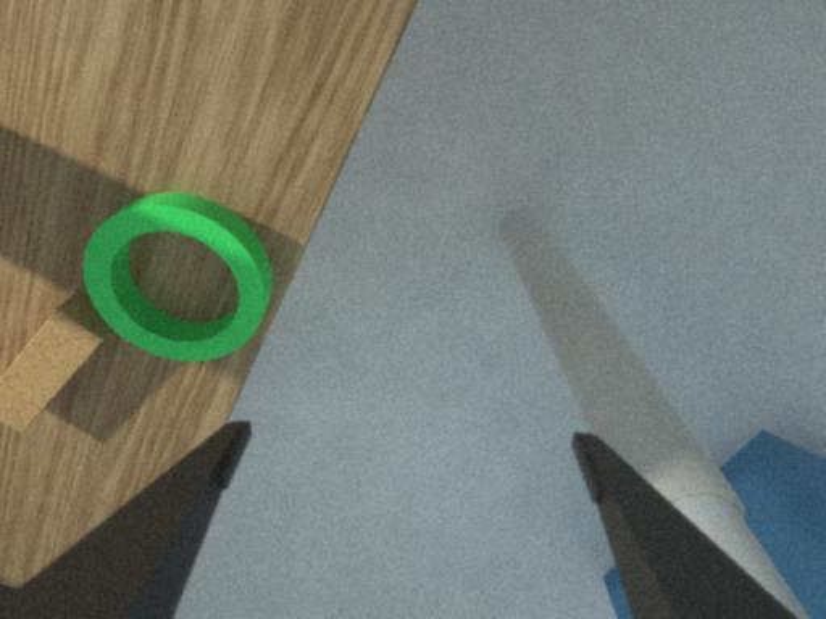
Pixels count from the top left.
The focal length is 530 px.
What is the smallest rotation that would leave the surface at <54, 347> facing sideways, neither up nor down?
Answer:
90 degrees
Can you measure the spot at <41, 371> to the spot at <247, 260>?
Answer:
6.5 inches
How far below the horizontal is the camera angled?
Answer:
61 degrees
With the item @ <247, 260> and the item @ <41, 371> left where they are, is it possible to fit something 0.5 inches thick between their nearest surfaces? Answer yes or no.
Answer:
no
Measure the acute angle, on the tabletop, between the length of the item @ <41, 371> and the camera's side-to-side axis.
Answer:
44 degrees
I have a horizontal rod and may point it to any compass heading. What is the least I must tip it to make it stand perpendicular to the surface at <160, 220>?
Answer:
90 degrees
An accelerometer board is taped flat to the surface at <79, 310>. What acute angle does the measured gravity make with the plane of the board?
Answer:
0 degrees
